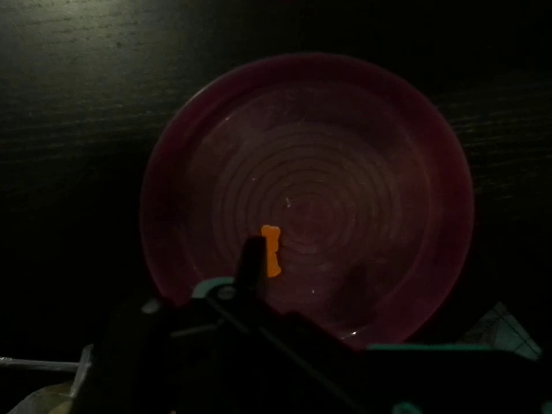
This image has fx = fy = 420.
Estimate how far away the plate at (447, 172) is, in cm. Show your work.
True span ≈ 18.0 cm
Edge pixels: (151, 154), (471, 230)
Span in the image = sqrt((471 - 151)^2 + (230 - 154)^2) = 329 px
Distance = focal length * true span / span in the image = 420 * 18.0 / 329 = 23.0 cm
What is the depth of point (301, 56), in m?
0.21
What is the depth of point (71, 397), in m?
0.26
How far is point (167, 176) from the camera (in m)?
0.23
